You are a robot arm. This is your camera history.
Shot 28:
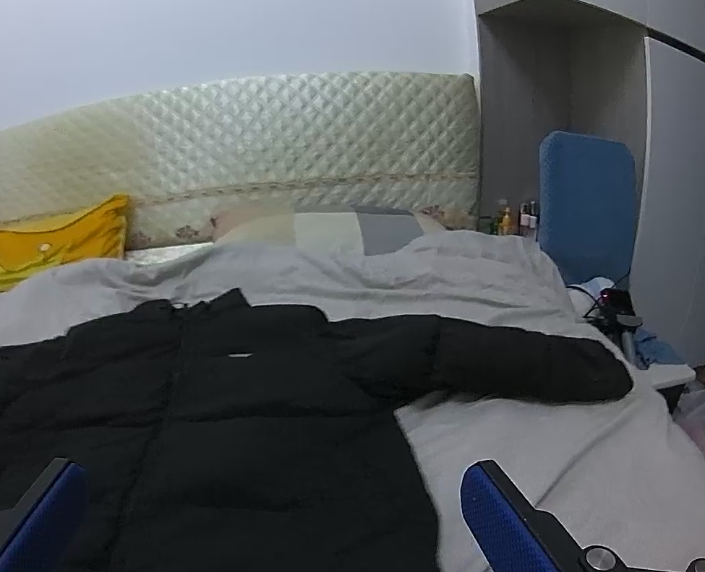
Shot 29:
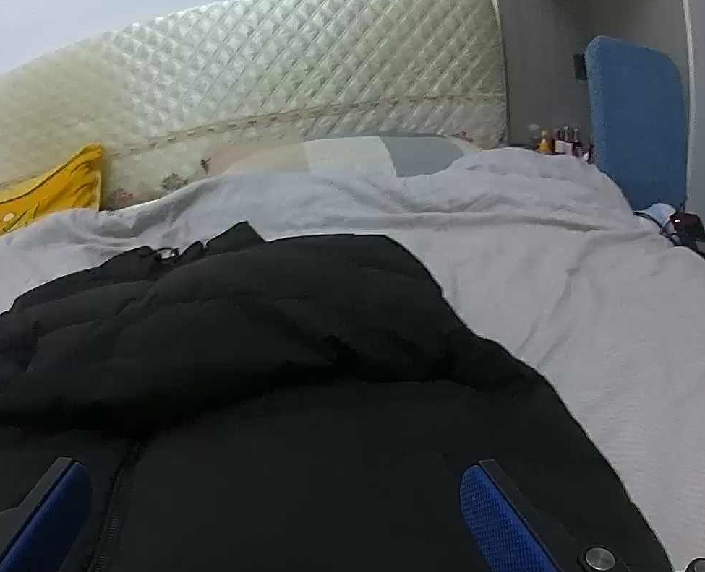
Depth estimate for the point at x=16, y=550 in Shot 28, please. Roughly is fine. roughly 6 centimeters
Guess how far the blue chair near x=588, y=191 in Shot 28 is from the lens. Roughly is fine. roughly 105 centimeters
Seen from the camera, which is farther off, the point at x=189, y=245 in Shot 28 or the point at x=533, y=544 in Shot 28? the point at x=189, y=245 in Shot 28
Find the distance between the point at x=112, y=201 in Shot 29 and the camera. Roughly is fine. roughly 108 centimeters
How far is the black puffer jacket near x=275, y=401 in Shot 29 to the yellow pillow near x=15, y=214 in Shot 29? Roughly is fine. roughly 103 centimeters
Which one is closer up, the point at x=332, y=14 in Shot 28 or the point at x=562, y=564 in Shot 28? the point at x=562, y=564 in Shot 28
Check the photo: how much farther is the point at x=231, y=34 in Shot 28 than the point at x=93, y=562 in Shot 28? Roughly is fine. roughly 97 centimeters
